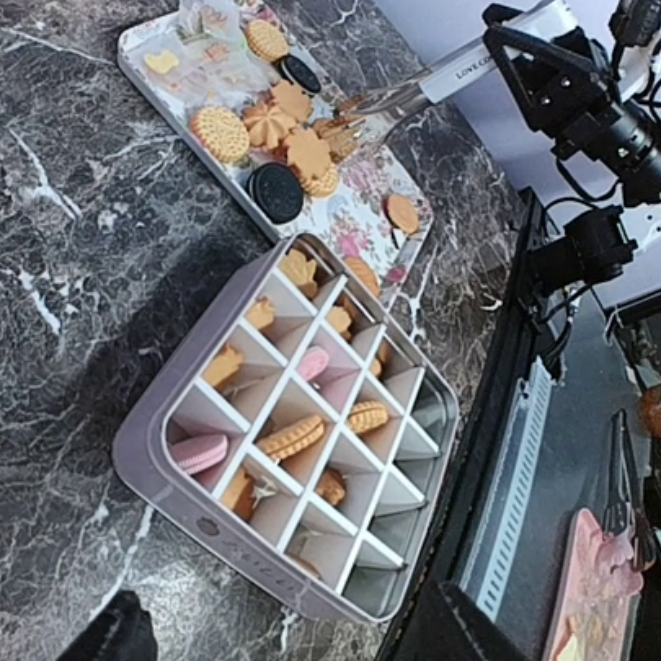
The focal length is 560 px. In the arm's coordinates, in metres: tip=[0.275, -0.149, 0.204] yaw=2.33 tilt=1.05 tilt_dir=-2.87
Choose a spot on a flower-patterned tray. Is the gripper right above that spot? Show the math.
Flower-patterned tray: at (351, 224)
Spot straight below the gripper: (27, 576)
Offset right in the image: about 0.226 m
Offset up in the image: about 0.286 m
Image right, in the arm's axes = (cos(yaw), sin(yaw)) = (cos(2.33), sin(2.33)) = (-0.688, 0.725)
Image up, in the arm's axes = (-sin(yaw), cos(yaw)) = (-0.725, -0.688)
Move = offset right * image right + offset up * image up = 0.226 * (-0.688, 0.725) + 0.286 * (-0.725, -0.688) = (-0.363, -0.033) m
Target = tip + move = (0.275, -0.149) + (-0.363, -0.033) = (-0.088, -0.182) m
Distance to move = sqrt((-0.363)^2 + (-0.033)^2) = 0.364 m
Lined up (within 0.02 m)? 0.364 >= 0.02, so no
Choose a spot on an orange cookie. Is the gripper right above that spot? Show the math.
Orange cookie: at (291, 98)
Spot straight below the gripper: (27, 576)
Offset right in the image: about 0.148 m
Offset up in the image: about 0.375 m
Image right, in the arm's axes = (cos(yaw), sin(yaw)) = (cos(2.33), sin(2.33)) = (-0.688, 0.725)
Image up, in the arm's axes = (-sin(yaw), cos(yaw)) = (-0.725, -0.688)
Move = offset right * image right + offset up * image up = 0.148 * (-0.688, 0.725) + 0.375 * (-0.725, -0.688) = (-0.374, -0.151) m
Target = tip + move = (0.275, -0.149) + (-0.374, -0.151) = (-0.099, -0.300) m
Distance to move = sqrt((-0.374)^2 + (-0.151)^2) = 0.403 m
Lined up (within 0.02 m)? 0.403 >= 0.02, so no
